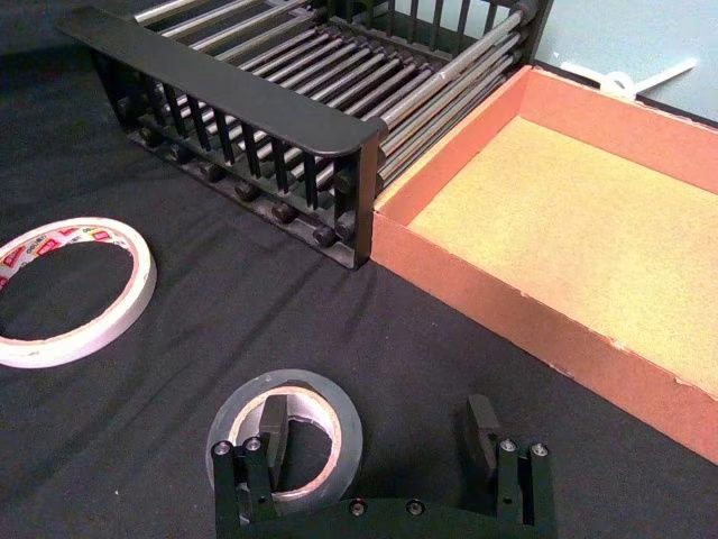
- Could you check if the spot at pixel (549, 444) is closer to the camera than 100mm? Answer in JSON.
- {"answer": false}
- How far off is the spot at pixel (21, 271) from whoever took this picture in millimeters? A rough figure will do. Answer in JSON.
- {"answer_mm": 245}
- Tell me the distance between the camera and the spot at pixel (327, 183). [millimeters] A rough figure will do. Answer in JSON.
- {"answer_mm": 281}
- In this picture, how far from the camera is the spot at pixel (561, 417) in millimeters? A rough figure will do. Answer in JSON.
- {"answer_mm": 199}
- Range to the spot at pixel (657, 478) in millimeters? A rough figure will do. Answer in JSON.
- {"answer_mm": 183}
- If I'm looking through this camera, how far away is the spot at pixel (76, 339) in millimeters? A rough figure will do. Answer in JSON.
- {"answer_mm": 208}
